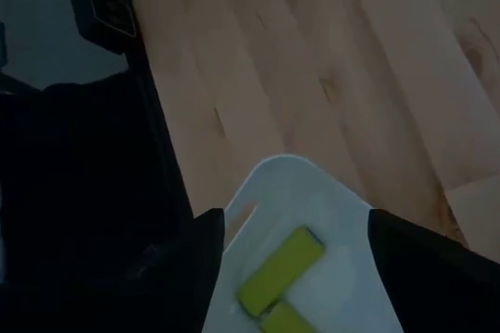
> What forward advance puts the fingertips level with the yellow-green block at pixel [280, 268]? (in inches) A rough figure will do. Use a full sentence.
The approach-axis offset between the TCP and the yellow-green block at pixel [280, 268] is 4 inches.
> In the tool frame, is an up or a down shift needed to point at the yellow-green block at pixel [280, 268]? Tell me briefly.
Go down.
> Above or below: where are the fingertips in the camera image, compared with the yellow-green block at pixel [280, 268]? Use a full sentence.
The fingertips appear above the yellow-green block at pixel [280, 268] in the camera image.
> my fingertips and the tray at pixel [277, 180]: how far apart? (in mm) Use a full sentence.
The gap between the jaw tips and the tray at pixel [277, 180] is about 72 millimetres.
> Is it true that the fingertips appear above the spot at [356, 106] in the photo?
No.
